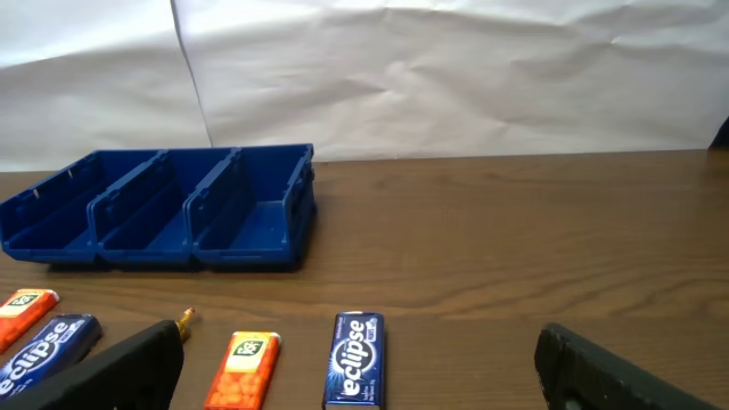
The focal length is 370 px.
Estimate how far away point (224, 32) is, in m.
0.520
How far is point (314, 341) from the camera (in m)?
0.306
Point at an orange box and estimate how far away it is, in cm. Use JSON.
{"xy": [239, 387], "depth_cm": 25.5}
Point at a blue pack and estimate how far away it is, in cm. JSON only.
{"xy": [355, 377], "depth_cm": 24.8}
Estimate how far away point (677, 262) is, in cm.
36.5
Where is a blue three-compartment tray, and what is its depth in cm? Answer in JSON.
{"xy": [211, 205], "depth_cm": 38.7}
